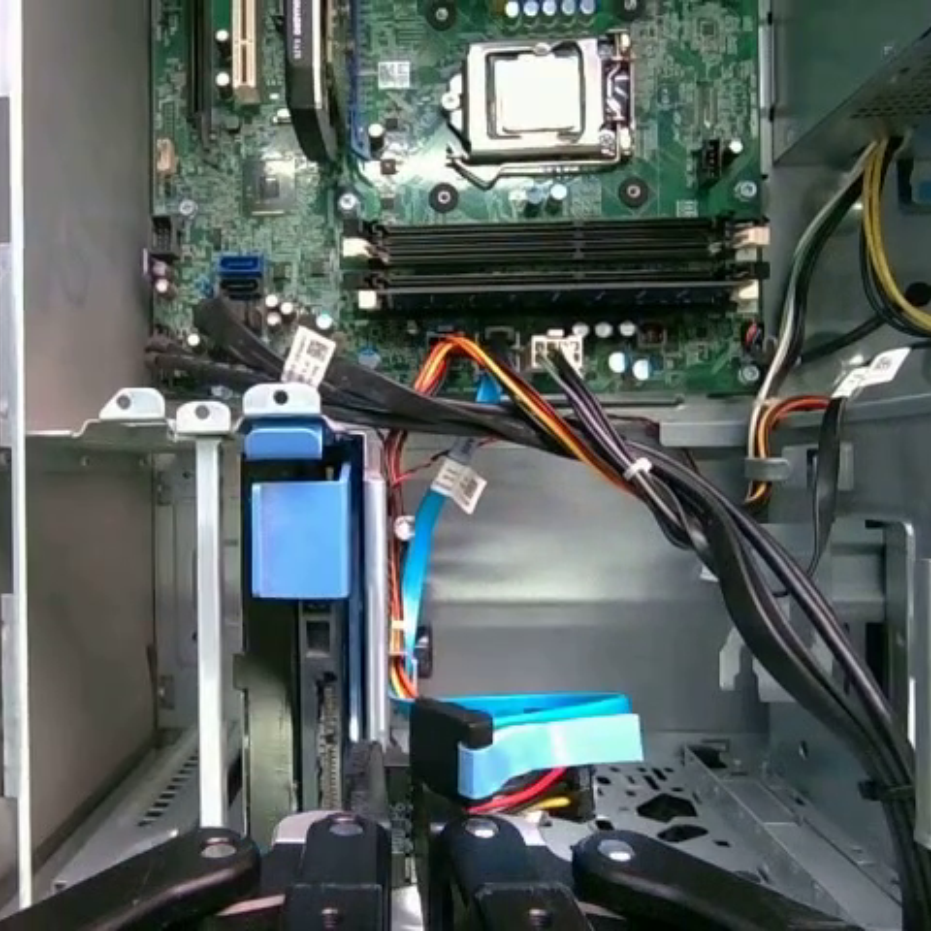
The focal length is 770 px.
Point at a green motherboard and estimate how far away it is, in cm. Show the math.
Pixel: (239, 189)
Edge pixels: (154, 198), (759, 198)
Size in the image = 759 - 154 = 605 px
True size ≈ 24.4 cm
Distance = focal length * true size / size in the image = 770 * 24.4 / 605 = 31.1 cm
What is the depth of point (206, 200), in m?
0.316
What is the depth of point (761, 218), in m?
0.297
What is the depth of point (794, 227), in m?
0.308
